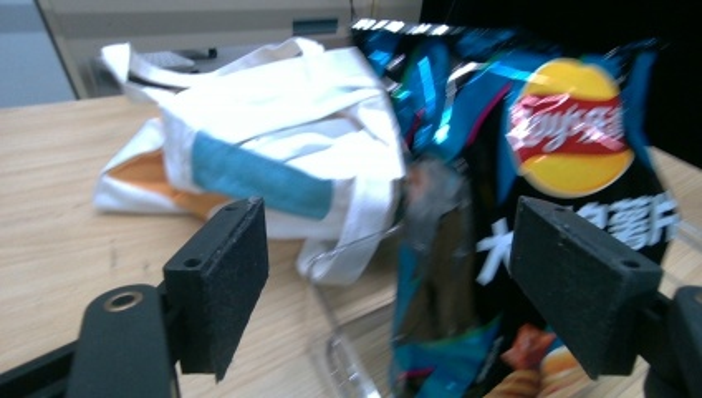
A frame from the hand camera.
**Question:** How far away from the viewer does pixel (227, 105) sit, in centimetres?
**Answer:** ~36.2 centimetres.

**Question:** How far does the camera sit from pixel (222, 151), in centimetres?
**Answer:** ~21.7 centimetres.

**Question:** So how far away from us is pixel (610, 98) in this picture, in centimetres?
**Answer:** ~15.2 centimetres.

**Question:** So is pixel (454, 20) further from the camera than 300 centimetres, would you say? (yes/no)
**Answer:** No.

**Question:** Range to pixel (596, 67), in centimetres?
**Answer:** ~15.3 centimetres.

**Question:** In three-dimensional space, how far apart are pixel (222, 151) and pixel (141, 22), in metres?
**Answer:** ~1.277 metres.

